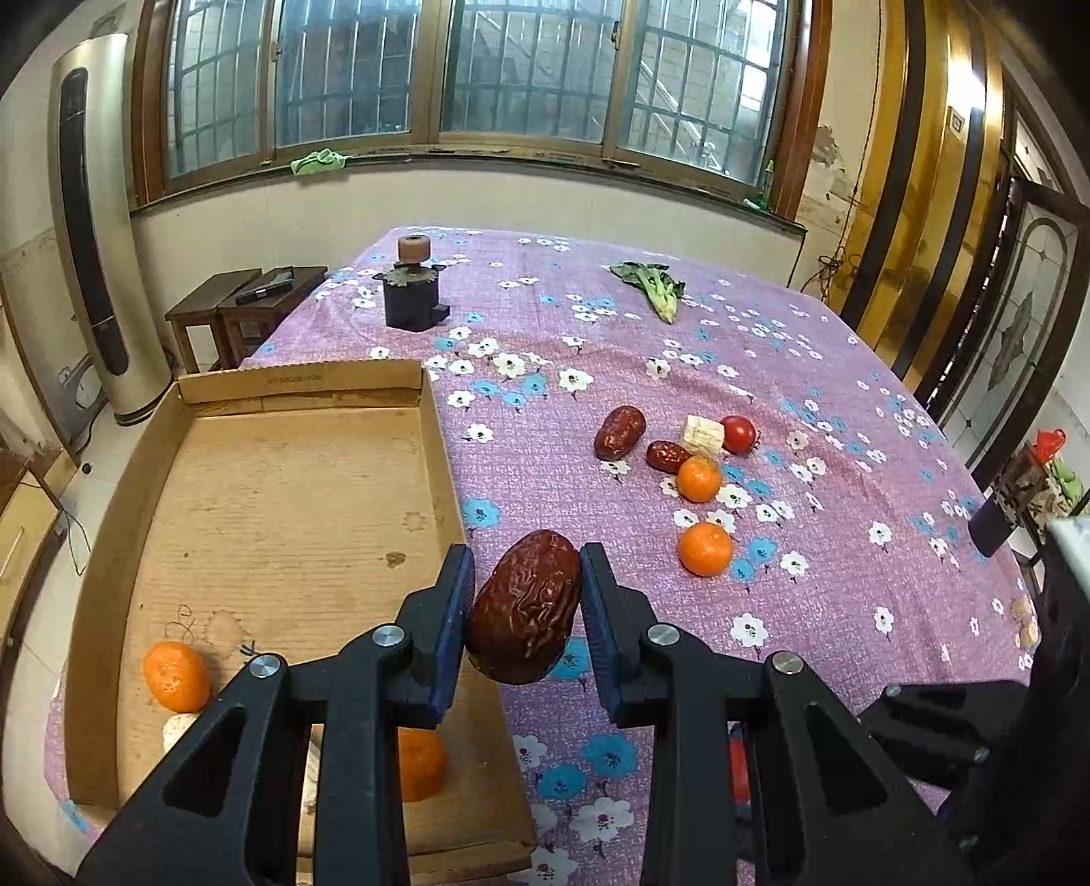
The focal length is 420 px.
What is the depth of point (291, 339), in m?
0.36
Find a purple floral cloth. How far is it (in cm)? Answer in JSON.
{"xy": [857, 567], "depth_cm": 23.4}
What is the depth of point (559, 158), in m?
1.14
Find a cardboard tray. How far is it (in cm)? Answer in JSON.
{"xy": [281, 506], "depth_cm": 22.1}
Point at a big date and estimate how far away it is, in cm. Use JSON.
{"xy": [524, 610], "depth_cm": 9.6}
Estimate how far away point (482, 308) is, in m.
0.46
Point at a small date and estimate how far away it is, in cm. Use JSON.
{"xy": [622, 429], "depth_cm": 28.8}
